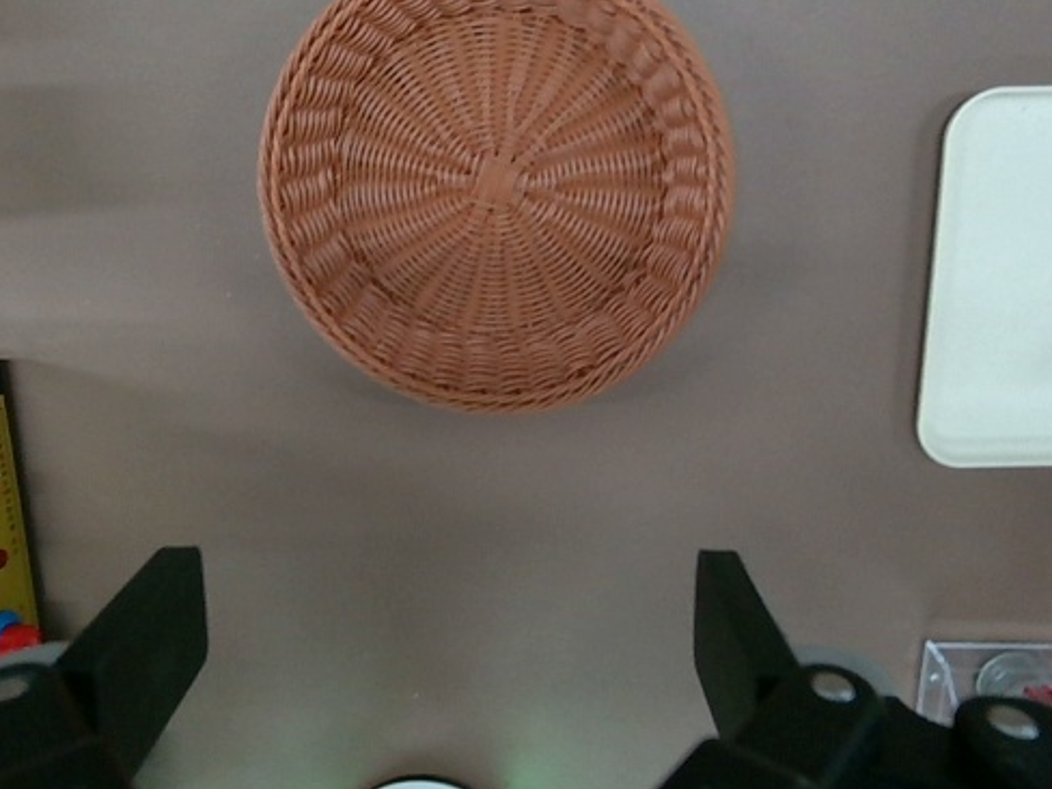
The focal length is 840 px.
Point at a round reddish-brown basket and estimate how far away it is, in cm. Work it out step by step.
Position in the image: (496, 151)
Endpoints: (331, 7), (665, 341)
Size in the image = √((665 − 331)² + (341 − 7)²) = 472 px
True size ≈ 28.7 cm
Depth = focal length × true size / size in the image = 840 × 28.7 / 472 = 51.1 cm
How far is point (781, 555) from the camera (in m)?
0.632
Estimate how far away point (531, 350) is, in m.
0.573
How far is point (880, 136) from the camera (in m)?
0.553
